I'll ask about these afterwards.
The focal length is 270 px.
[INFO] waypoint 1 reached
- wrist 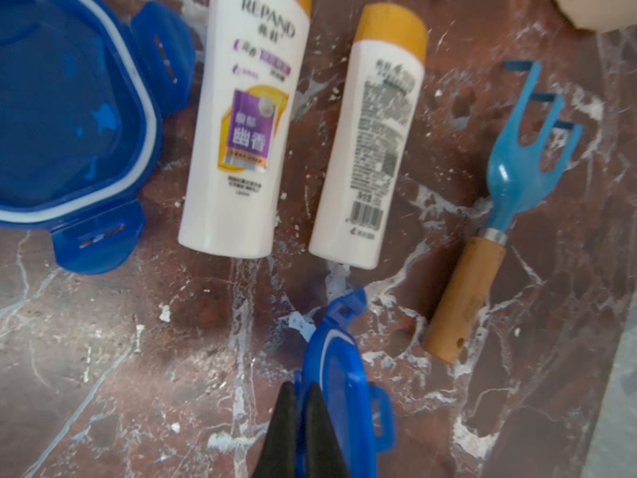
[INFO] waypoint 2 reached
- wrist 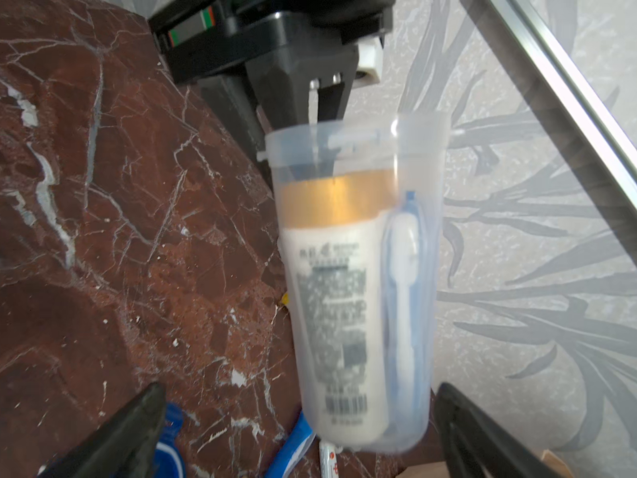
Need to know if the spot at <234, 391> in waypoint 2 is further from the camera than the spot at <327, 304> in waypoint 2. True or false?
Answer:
true
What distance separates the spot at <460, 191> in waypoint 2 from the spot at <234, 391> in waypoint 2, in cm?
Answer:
48.0 centimetres
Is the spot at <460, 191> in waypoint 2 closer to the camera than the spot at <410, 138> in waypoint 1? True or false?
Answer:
false
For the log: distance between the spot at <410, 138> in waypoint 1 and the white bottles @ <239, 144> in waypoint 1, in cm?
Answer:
11.6 centimetres
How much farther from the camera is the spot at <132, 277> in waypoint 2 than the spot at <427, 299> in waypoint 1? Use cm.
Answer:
6.3 centimetres
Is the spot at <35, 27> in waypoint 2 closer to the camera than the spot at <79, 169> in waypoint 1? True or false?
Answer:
false
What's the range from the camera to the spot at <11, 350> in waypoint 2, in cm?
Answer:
18.0 centimetres
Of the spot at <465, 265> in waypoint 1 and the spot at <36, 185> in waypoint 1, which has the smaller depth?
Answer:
the spot at <36, 185> in waypoint 1
